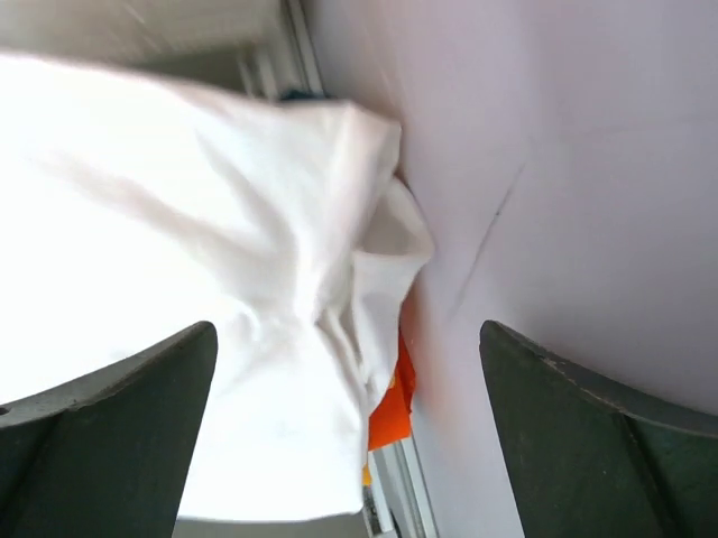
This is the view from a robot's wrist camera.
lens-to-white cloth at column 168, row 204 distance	201 millimetres
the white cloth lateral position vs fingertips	Left by 83 millimetres
